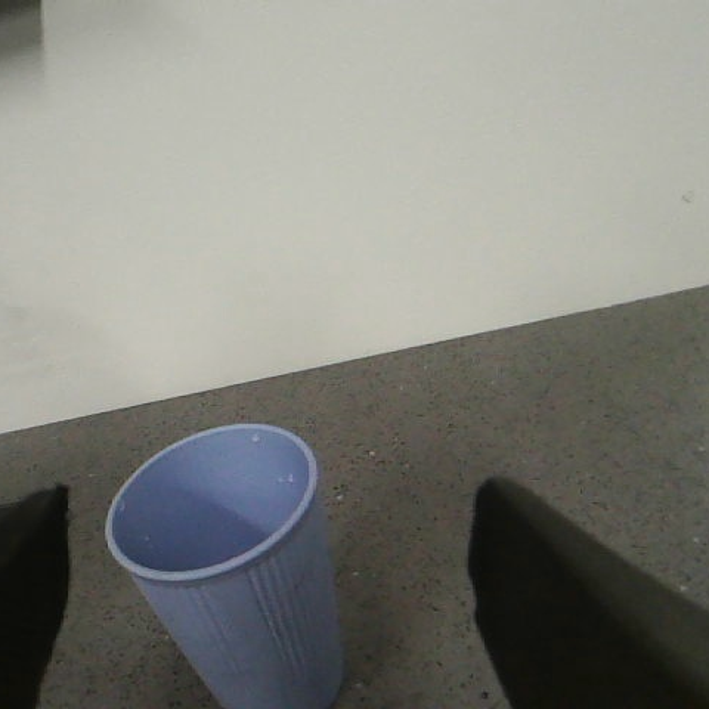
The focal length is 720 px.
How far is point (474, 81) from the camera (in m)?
0.45
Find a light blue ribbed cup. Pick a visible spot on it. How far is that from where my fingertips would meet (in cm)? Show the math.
Where the fingertips would meet: pixel (278, 535), depth: about 11.7 cm
Light blue ribbed cup: pixel (214, 528), depth: about 32.9 cm
Ahead = object depth - fingertip depth = 32.9 - 11.7 = 21.2 cm
Right of the fingertips: about -2.8 cm
Down from the fingertips: about 5.4 cm
Distance = sqrt(ahead^2 + right^2 + down^2) = sqrt(21.2^2 + (-2.8)^2 + 5.4^2) = 22.1 cm
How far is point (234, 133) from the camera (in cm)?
46.4
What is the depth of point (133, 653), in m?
0.37
